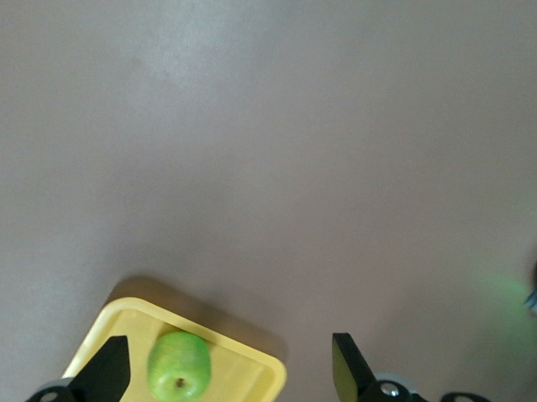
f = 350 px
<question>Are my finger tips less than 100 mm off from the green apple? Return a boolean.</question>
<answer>false</answer>
